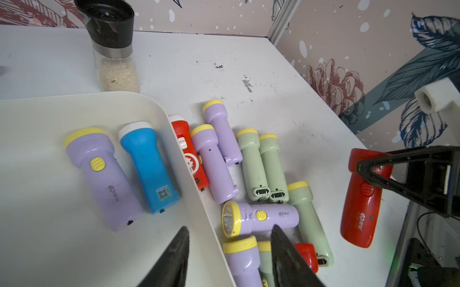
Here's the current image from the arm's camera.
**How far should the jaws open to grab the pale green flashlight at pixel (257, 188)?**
About 3.4 cm, judging by the image.

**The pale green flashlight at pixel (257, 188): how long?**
Roughly 12.0 cm at its longest.

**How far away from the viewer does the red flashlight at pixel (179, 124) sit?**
The camera is 25.6 cm from the red flashlight at pixel (179, 124).

